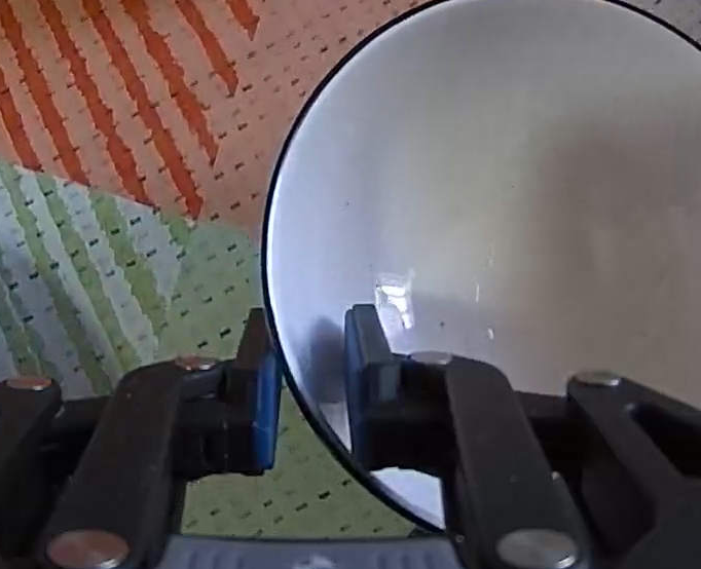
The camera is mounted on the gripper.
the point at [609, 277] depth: 0.176 meters.
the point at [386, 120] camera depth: 0.151 meters.
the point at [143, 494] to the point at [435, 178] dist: 0.106 meters.
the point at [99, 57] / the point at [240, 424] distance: 0.167 meters.
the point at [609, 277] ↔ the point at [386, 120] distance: 0.068 meters.
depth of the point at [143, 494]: 0.072 meters.
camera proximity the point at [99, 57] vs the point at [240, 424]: The point at [240, 424].
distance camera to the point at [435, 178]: 0.161 meters.
